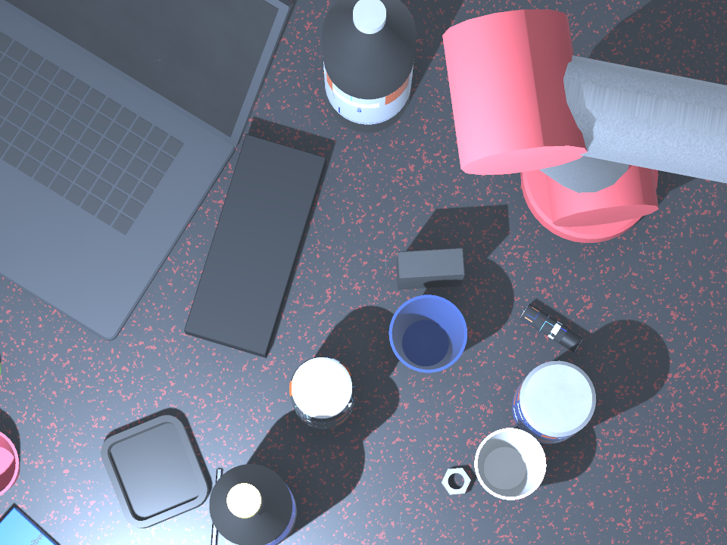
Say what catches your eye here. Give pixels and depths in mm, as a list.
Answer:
- cup [428,333]: 2228 mm
- box [430,269]: 2153 mm

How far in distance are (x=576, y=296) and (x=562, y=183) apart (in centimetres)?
19.9

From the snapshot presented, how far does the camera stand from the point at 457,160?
2258mm

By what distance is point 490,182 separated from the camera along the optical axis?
2.254 m

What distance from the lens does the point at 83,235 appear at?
7.327 feet

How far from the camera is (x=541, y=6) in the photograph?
228.1 centimetres

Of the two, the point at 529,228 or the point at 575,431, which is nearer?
the point at 575,431

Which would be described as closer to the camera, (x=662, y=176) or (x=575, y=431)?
(x=575, y=431)

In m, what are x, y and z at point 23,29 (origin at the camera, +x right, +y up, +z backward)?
(-0.351, 0.251, -2.263)

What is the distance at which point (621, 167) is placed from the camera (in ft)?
6.837

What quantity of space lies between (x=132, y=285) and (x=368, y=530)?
0.344 meters

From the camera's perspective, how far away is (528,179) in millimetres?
2220

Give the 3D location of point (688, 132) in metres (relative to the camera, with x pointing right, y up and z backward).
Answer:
(0.264, 0.114, -1.778)

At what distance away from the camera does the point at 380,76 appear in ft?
6.654

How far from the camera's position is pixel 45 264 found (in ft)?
7.312

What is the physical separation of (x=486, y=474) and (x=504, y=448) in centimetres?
3.3

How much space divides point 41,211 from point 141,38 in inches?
8.08
